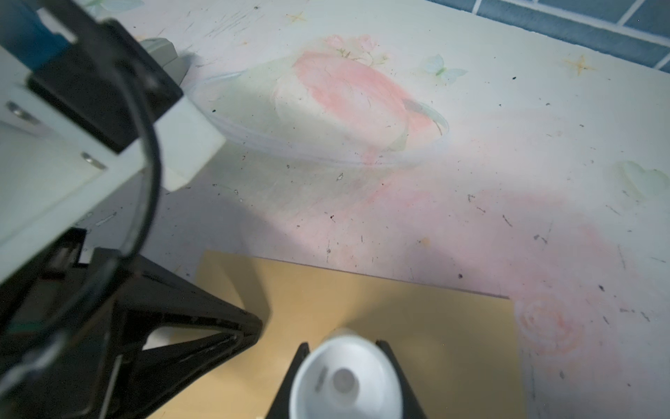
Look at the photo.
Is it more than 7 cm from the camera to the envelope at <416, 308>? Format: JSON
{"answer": true}
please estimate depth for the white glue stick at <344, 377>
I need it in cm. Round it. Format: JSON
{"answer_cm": 7}
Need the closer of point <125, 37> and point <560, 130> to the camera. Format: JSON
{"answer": "point <125, 37>"}
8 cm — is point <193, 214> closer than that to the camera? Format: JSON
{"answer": false}
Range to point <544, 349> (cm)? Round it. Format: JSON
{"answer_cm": 15}
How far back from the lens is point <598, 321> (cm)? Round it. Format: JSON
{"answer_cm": 15}
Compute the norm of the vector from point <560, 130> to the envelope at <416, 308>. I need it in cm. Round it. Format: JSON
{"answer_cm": 21}
